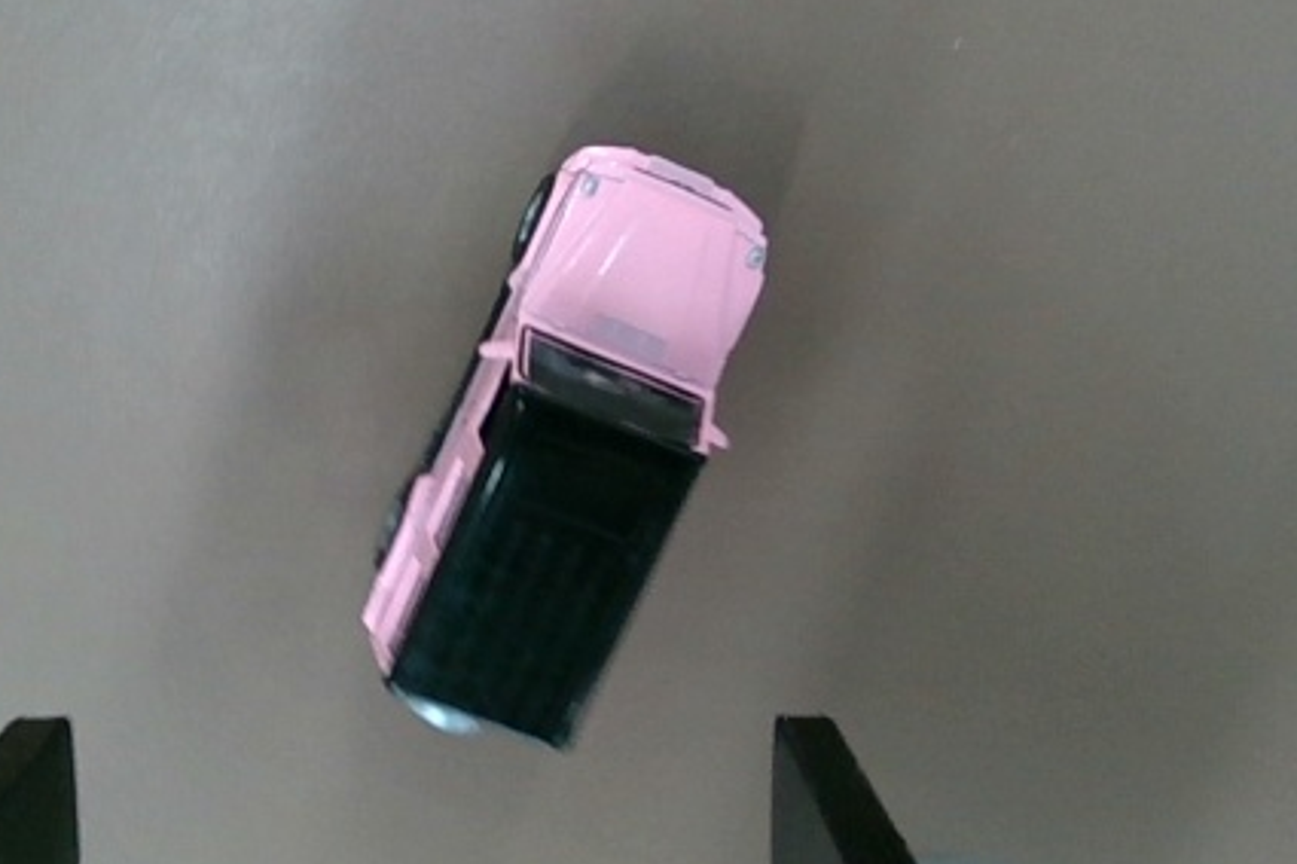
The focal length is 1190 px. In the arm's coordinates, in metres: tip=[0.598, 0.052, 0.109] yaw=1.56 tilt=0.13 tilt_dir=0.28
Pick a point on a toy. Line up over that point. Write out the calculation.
Toy: pixel (529, 526)
Spot straight below the gripper: (435, 538)
Offset right in the image ≈ 0.018 m
Offset up in the image ≈ 0.004 m
Image right, in the arm's axes = (cos(yaw), sin(yaw)) = (cos(1.56), sin(1.56)) = (0.011, 1.000)
Image up, in the arm's axes = (-sin(yaw), cos(yaw)) = (-1.000, 0.011)
Move = offset right * image right + offset up * image up = 0.018 * (0.011, 1.000) + 0.004 * (-1.000, 0.011) = (-0.004, 0.018) m
Target = tip + move = (0.598, 0.052) + (-0.004, 0.018) = (0.594, 0.070) m
Length of the move = sqrt((-0.004)^2 + 0.018^2) = 0.018 m
Lined up before the move (within 0.02 m)? 0.018 < 0.02, so yes
